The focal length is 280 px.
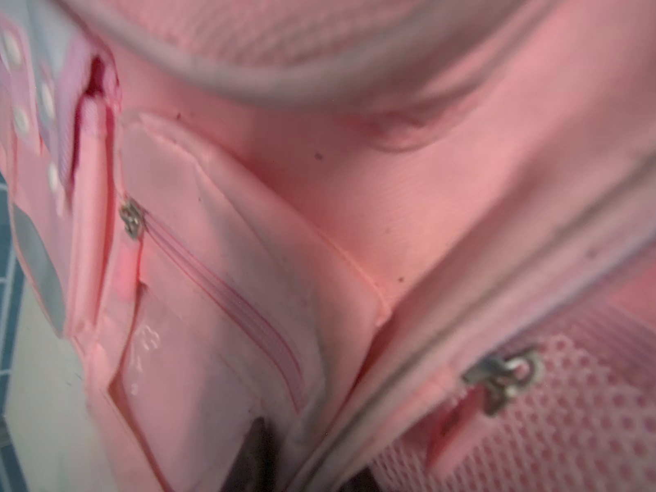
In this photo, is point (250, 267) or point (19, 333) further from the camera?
point (19, 333)

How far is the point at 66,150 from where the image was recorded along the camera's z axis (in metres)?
0.128

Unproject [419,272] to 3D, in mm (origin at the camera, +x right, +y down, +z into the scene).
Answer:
(22, 7, 72)

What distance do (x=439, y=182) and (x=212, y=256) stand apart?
0.241 ft

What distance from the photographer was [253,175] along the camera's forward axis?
3.40 inches

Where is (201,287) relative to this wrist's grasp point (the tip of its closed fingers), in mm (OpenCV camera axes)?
(-38, -43, 12)

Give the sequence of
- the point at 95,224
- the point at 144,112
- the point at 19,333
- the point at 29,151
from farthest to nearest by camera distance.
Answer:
1. the point at 19,333
2. the point at 29,151
3. the point at 95,224
4. the point at 144,112

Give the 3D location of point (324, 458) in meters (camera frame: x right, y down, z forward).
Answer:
(-0.001, 0.053, 0.070)

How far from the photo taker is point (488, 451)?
0.071 meters

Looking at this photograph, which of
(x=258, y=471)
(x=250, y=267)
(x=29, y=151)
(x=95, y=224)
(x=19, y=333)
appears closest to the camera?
(x=258, y=471)

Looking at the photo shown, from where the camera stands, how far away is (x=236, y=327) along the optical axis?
0.313 ft

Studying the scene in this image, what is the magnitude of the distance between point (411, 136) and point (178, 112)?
3.45 inches

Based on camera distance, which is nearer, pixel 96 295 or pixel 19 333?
pixel 96 295

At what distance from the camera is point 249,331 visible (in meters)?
0.093

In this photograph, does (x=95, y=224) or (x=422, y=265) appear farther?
(x=95, y=224)

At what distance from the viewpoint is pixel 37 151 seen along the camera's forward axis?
0.514 feet

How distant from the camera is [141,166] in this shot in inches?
4.21

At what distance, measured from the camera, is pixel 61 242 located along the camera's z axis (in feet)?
0.494

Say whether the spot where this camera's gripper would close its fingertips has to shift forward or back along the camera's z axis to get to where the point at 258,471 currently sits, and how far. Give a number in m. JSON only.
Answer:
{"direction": "back", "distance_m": 0.024}

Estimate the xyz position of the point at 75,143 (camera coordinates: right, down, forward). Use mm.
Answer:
(-126, -48, 128)

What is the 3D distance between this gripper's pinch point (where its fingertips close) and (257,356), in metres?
0.025

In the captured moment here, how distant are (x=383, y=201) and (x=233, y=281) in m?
0.055

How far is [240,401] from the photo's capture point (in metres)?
0.099

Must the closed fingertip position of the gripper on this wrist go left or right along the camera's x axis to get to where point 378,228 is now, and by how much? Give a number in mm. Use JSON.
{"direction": "right", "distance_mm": 24}

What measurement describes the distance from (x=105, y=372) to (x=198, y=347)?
0.274ft

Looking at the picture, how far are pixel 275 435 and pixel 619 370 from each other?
8.4cm

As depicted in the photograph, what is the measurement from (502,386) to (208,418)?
0.107 m
